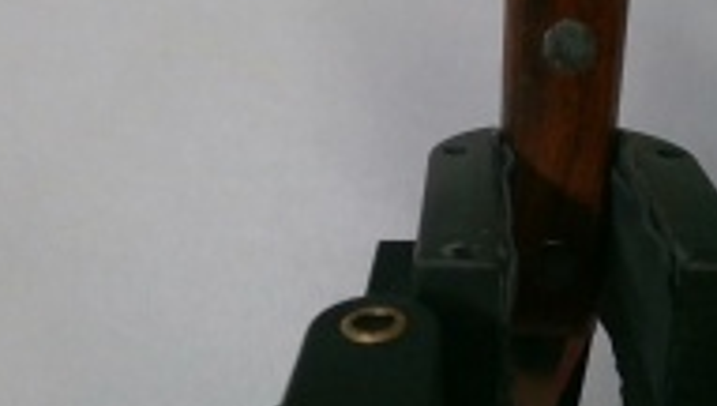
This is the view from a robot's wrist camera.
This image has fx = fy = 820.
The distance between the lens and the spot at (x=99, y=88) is 7.2 in.
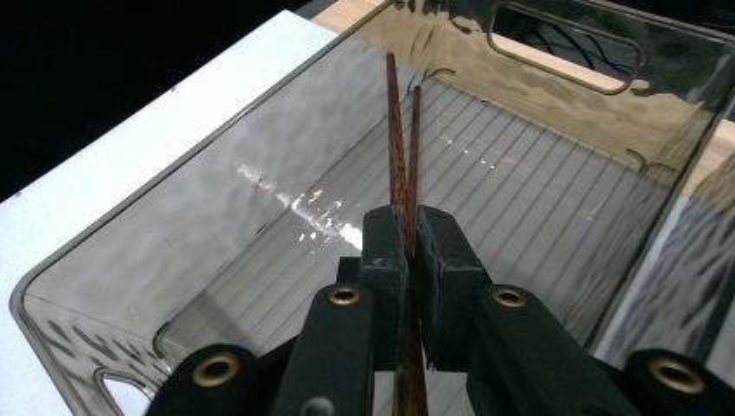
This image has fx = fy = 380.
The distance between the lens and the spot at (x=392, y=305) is 2.9 in.
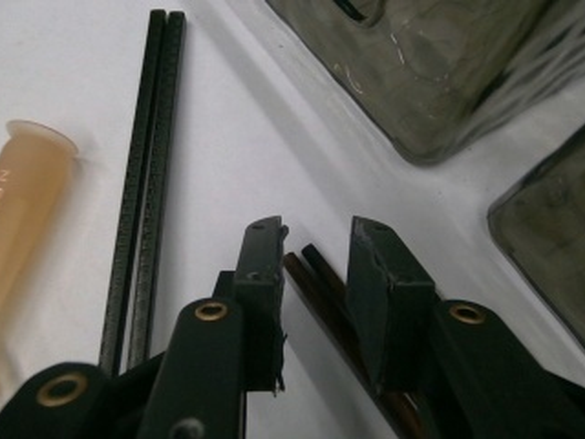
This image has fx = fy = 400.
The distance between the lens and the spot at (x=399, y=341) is 2.8 in.
